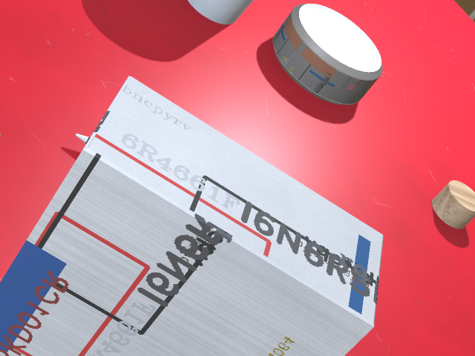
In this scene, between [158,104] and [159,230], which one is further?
[158,104]

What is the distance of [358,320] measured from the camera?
0.25m

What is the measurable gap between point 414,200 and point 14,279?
0.46m

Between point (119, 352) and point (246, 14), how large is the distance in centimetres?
51.0

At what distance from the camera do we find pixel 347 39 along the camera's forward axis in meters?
0.73

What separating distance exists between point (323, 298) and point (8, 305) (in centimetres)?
9.3

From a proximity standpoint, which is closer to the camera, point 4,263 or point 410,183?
point 4,263

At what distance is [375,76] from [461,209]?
0.12m

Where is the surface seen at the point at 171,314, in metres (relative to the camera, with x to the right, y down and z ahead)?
(-0.019, 0.038, 0.266)

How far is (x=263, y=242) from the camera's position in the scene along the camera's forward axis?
0.25m

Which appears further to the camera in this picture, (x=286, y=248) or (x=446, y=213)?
(x=446, y=213)

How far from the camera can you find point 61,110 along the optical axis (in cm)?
54.5

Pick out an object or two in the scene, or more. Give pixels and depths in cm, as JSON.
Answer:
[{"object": "can", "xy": [327, 54], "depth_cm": 69.9}]

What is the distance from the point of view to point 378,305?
57.8cm

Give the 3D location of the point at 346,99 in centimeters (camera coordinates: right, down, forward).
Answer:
(8.3, -6.0, 72.3)

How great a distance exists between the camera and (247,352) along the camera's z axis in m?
0.27

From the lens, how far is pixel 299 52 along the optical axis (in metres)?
0.71

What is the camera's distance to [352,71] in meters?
0.70
